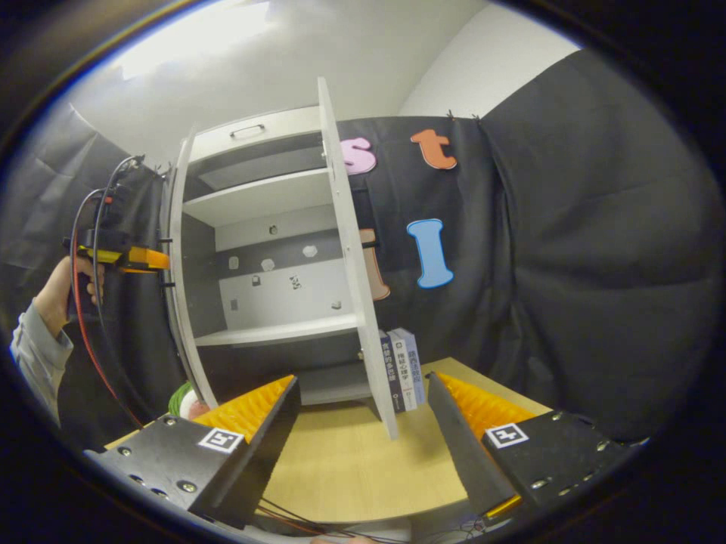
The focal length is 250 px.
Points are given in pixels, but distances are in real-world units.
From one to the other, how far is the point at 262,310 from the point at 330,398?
422 millimetres

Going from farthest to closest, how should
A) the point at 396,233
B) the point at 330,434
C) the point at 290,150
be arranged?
the point at 396,233
the point at 290,150
the point at 330,434

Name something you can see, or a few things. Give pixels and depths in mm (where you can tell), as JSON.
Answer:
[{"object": "light wooden worktop", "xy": [346, 468]}, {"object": "pale grey double-door shoe cabinet", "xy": [270, 273], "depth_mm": 809}]

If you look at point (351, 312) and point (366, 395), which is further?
point (351, 312)

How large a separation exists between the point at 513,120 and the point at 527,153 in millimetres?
216

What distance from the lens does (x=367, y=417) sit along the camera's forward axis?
1.990 feet

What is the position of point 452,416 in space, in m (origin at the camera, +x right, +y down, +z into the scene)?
(0.044, 0.080, 0.093)

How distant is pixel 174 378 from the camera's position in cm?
75.4

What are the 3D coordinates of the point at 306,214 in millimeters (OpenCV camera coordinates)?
(-198, -232, 817)

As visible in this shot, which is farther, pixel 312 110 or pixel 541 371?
pixel 541 371

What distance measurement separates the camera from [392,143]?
3.220 ft

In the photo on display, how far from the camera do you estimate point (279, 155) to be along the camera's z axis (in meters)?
0.69

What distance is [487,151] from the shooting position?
0.95 meters

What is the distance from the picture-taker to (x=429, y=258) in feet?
3.12

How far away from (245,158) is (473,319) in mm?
1153

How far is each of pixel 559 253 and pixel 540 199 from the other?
0.855 feet

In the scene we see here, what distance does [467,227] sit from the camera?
3.153 ft

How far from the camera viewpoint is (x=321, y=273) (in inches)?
31.99
